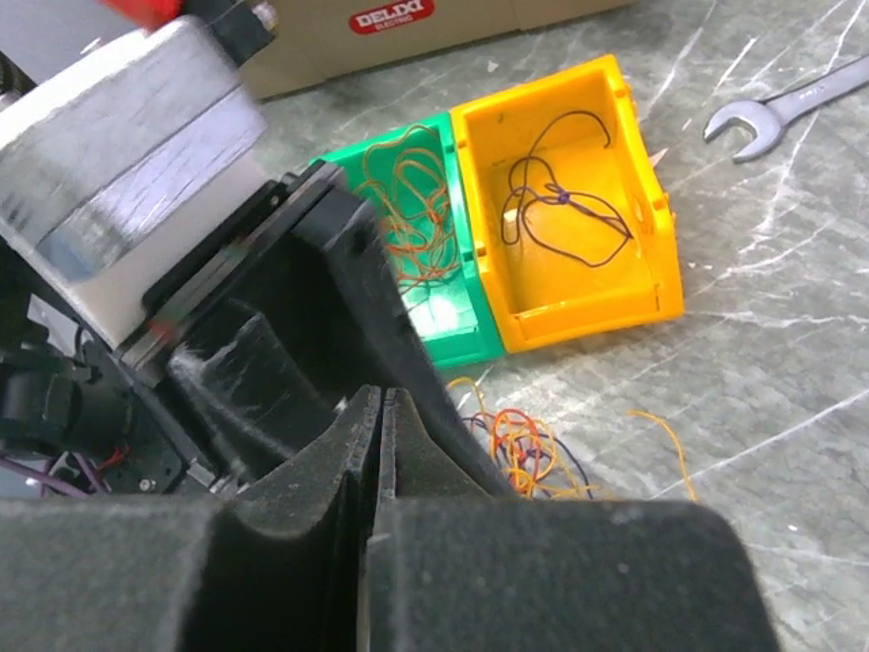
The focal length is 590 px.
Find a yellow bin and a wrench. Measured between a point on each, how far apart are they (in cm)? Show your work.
Yellow bin: at (573, 223), depth: about 45.8 cm
Wrench: at (765, 116), depth: about 42.3 cm
Difference across the image: about 14.8 cm
Depth difference = 45.8 - 42.3 = 3.5 cm
Total distance = sqrt(difference across the image^2 + depth difference^2) = sqrt(14.8^2 + 3.5^2) = 15.2 cm
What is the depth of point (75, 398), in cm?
49.4
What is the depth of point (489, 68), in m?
0.54
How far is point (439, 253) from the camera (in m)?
0.49
